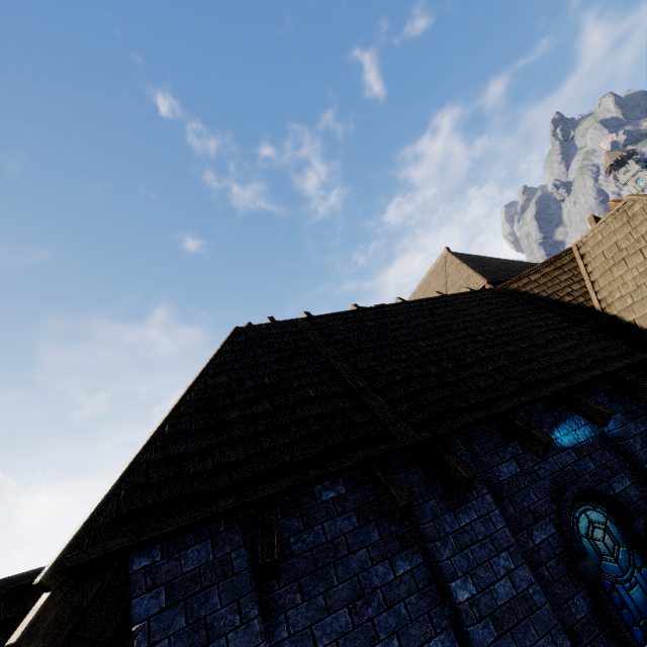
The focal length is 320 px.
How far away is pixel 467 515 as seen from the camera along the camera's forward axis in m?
3.81

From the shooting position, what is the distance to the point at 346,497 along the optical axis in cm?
379

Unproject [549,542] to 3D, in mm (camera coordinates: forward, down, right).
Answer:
(4078, 2759, 2848)

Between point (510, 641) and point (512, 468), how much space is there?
1891mm

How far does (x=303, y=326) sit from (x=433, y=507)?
3.88m

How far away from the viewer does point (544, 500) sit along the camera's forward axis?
437 centimetres

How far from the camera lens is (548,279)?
842 centimetres

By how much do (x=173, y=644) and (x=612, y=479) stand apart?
5.94m

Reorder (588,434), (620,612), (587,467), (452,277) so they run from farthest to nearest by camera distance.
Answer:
(452,277), (588,434), (587,467), (620,612)

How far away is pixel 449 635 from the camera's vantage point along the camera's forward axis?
3.31 metres

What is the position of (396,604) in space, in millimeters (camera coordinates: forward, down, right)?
(3348, 2903, 758)

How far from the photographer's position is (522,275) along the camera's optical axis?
8.95 m

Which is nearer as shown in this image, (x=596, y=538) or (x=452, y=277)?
(x=596, y=538)

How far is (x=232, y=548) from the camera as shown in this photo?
3.11 meters

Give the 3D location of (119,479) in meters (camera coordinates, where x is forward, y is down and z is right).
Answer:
(3.19, 1.54, -2.01)

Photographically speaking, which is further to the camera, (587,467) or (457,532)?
(587,467)

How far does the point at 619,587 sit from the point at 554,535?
2.96ft

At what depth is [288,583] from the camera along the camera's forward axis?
3227 mm

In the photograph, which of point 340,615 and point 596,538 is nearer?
point 340,615

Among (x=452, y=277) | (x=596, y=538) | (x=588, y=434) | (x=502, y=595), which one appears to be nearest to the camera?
(x=502, y=595)

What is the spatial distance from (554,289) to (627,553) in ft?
18.9

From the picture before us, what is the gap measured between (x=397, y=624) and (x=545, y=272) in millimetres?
8639

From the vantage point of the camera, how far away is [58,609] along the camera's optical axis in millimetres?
2389
